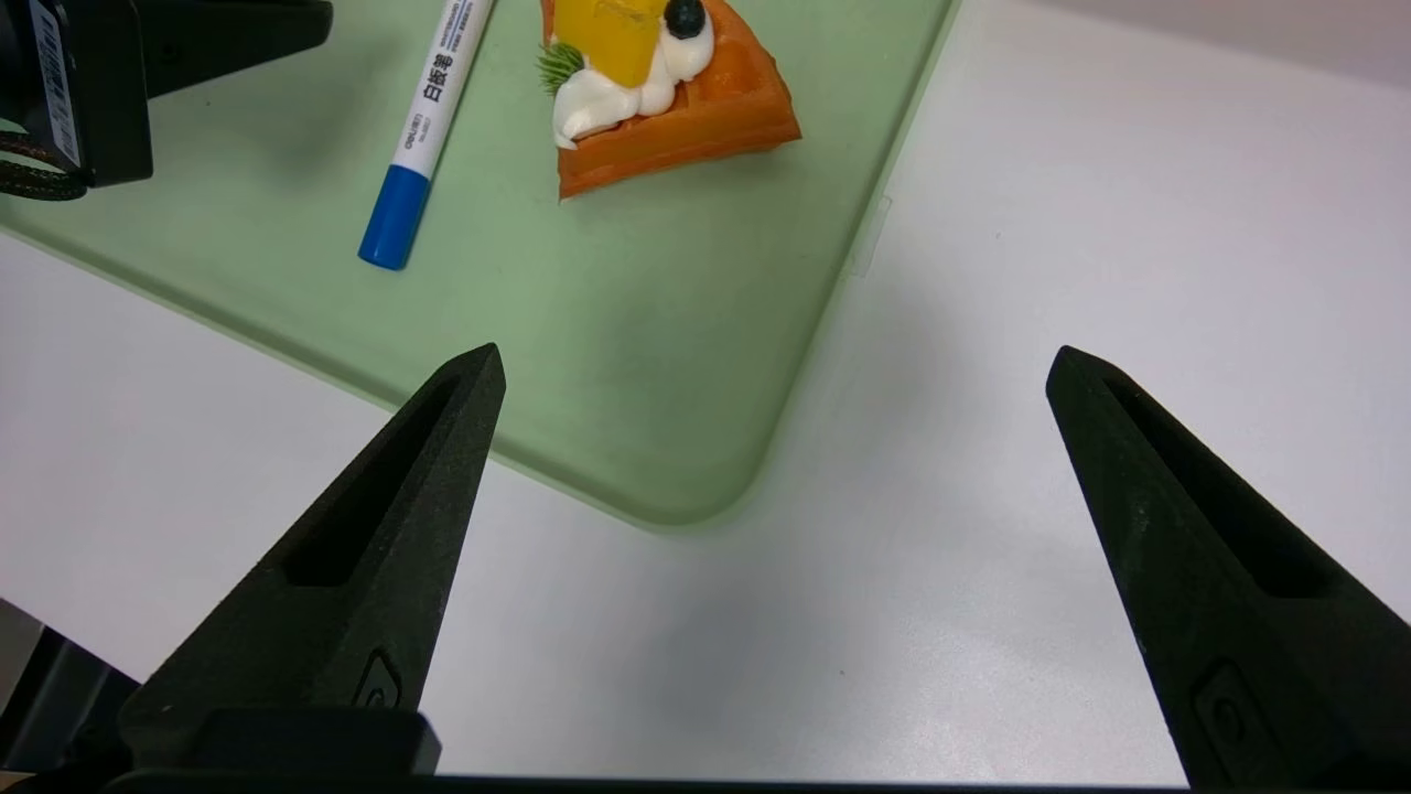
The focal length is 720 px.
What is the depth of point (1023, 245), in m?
0.244
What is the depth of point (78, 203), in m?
0.318
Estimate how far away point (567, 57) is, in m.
0.229
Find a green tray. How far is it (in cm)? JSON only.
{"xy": [644, 288], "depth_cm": 26.5}
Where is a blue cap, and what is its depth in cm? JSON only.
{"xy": [389, 235], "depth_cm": 27.3}
